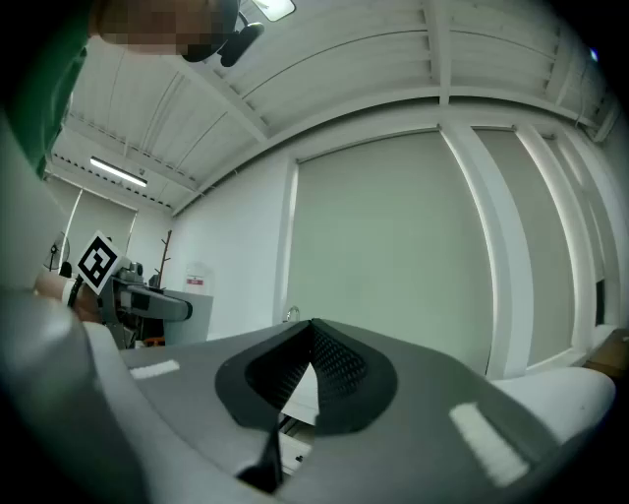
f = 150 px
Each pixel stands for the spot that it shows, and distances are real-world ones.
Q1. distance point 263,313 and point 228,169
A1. 2.2 metres

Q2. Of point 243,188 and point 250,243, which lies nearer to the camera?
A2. point 250,243

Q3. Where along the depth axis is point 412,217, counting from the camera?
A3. 1.0 metres

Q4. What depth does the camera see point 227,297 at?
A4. 1.5 metres

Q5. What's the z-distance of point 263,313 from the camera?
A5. 1.2 metres

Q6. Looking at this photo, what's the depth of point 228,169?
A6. 2.0 metres

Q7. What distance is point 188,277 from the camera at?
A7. 1.6 metres

